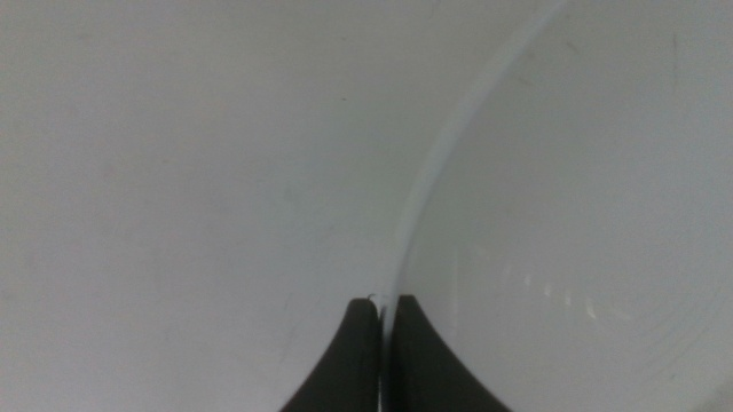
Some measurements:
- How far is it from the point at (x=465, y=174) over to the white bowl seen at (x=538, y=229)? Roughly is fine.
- Roughly 1 inch in a straight line.
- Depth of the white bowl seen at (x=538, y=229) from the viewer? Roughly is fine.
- Roughly 6 inches from the viewpoint.
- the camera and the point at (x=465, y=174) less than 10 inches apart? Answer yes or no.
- Yes.
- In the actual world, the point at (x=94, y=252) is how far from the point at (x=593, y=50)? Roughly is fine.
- I'd say 6 inches.
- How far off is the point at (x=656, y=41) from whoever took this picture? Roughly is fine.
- Close to 6 inches.
